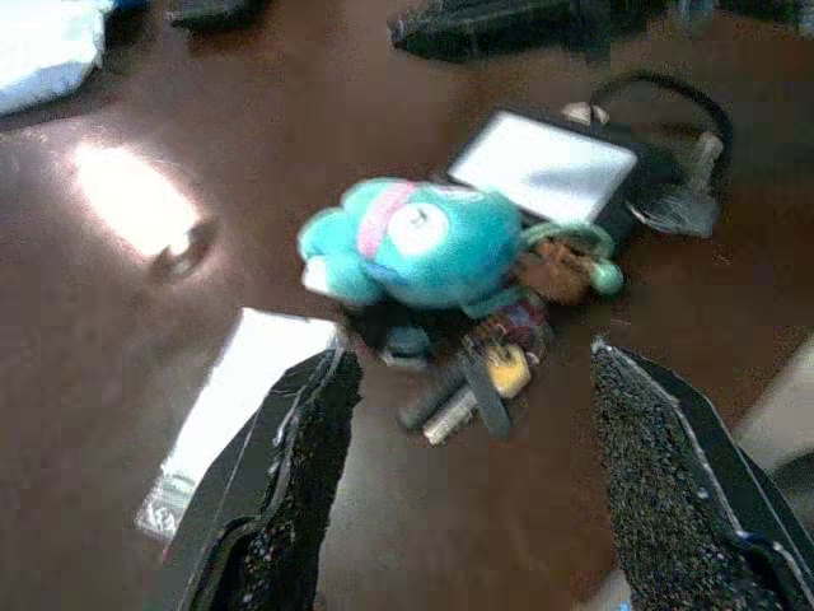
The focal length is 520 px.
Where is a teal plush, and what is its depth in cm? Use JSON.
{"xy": [427, 245], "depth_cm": 21.5}
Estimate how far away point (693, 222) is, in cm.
22.5
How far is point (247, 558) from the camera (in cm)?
6.4
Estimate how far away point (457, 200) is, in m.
0.226
